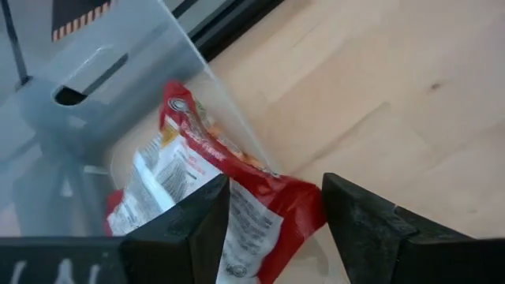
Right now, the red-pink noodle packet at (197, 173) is 38 mm from the gripper tips.
